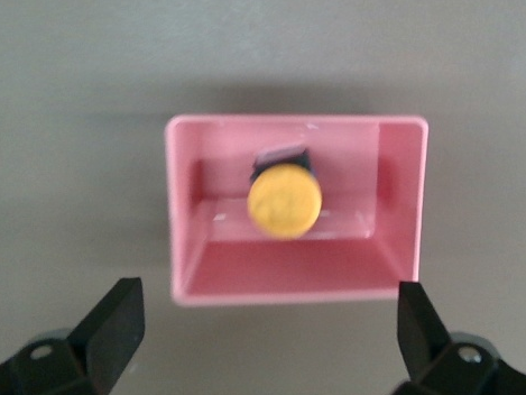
- Which of the orange-yellow button @ 284,196 or the pink tray @ 361,247 would be the wrong answer to 'which is smaller in real life?'
- the pink tray
- Is it a mistake to try to cover the orange-yellow button @ 284,196 with a cloth cut exactly to the outline of the pink tray @ 361,247?
- no
